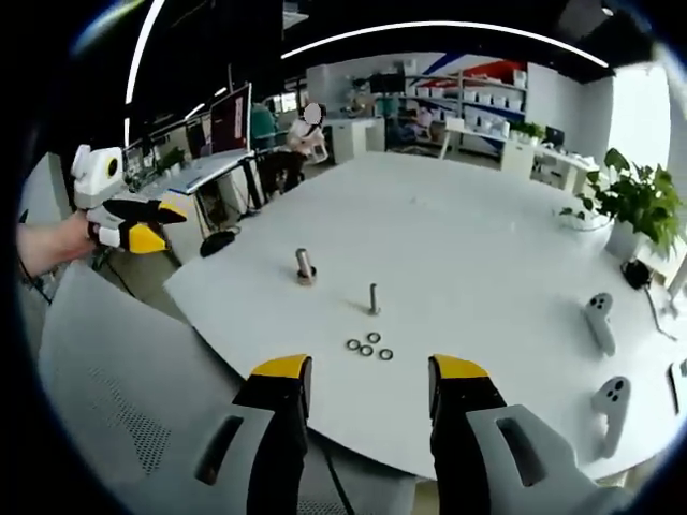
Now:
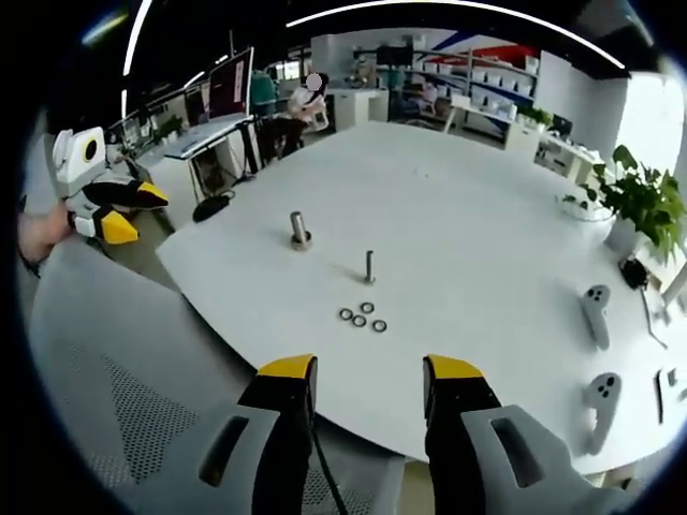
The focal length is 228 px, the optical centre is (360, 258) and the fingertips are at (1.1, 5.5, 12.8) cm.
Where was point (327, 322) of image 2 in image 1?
[335, 352]
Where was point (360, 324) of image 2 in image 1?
[367, 353]
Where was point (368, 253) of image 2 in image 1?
[372, 286]
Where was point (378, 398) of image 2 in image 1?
[386, 422]
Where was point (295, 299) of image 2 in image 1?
[303, 332]
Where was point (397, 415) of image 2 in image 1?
[403, 437]
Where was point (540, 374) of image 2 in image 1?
[547, 385]
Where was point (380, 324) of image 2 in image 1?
[387, 353]
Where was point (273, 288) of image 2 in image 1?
[281, 321]
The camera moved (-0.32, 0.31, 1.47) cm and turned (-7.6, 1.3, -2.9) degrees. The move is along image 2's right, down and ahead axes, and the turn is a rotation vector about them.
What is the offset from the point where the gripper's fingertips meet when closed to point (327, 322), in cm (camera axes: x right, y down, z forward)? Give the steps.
In image 1: (335, 352)
Lens distortion: small
Corrected for the turn = (335, 352) rotated by (7.6, -1.3, 2.9) degrees = (327, 317)
Parallax in y = 317 - 322 = -5 px, too small to triangulate
Depth by eye: about 28.6 cm
Right of the camera: about -4.3 cm
Down from the camera: about 8.3 cm
From the fingertips = (right, down, depth) - fingertips = (-4.3, 8.3, 28.6) - (1.1, 5.5, 12.8) = (-5.4, 2.8, 15.8) cm
Between the fingers? no
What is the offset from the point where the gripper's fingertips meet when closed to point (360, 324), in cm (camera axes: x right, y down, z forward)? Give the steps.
In image 1: (367, 353)
Lens distortion: small
Corrected for the turn = (367, 353) rotated by (7.6, -1.3, 2.9) degrees = (358, 319)
Parallax in y = 319 - 324 = -5 px, too small to triangulate
Depth by eye: about 28.3 cm
Right of the camera: about -0.1 cm
Down from the camera: about 8.5 cm
From the fingertips = (right, down, depth) - fingertips = (-0.1, 8.5, 28.3) - (1.1, 5.5, 12.8) = (-1.2, 3.0, 15.5) cm
Between the fingers? no
